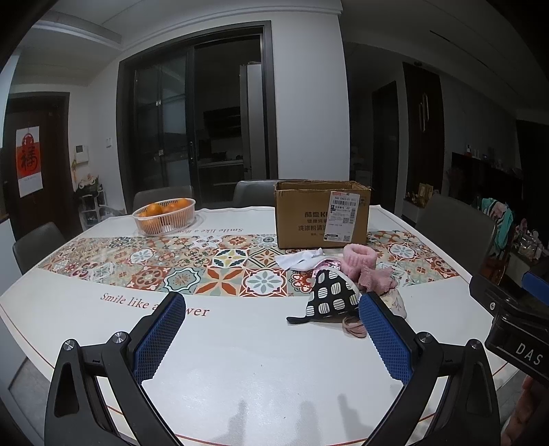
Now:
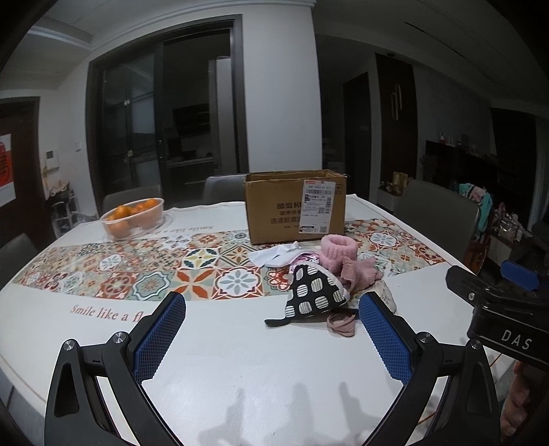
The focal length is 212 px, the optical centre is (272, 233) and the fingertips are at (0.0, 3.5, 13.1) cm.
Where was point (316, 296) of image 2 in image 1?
[334, 298]
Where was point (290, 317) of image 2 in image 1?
[310, 316]
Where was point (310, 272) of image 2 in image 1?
[331, 276]
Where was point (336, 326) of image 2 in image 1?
[350, 327]
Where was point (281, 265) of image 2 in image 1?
[305, 269]
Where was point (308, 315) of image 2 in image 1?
[326, 315]
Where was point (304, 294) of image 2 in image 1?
[324, 296]
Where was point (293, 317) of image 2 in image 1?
[313, 316]
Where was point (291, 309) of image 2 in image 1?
[311, 309]
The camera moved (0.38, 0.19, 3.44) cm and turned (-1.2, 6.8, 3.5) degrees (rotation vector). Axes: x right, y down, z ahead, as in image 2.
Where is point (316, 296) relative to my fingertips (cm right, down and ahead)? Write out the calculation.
In image 1: (334, 298)
Lens distortion: small
With the camera's turn undone = (334, 298) rotated by (1.2, -6.8, -3.5) degrees = (311, 288)
Parallax in y = 288 - 296 = -8 px, too small to triangulate
Depth by eye ≈ 25.9 cm
Right of the camera ≈ 5.7 cm
Down from the camera ≈ 8.1 cm
Offset = (right, down, depth) - fingertips = (5.7, 8.1, 25.9) - (0.0, 3.5, 13.1) = (5.7, 4.6, 12.8) cm
Would closing now pinch that exact spot? no
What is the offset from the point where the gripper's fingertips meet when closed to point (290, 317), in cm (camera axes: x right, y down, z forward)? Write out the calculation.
In image 1: (310, 316)
Lens distortion: small
With the camera's turn undone = (310, 316) rotated by (1.2, -6.8, -3.5) degrees = (289, 308)
Parallax in y = 308 - 317 = -9 px, too small to triangulate
Depth by eye ≈ 27.4 cm
Right of the camera ≈ 2.5 cm
Down from the camera ≈ 11.5 cm
Offset = (right, down, depth) - fingertips = (2.5, 11.5, 27.4) - (0.0, 3.5, 13.1) = (2.5, 8.0, 14.3) cm
Would closing now pinch that exact spot? no
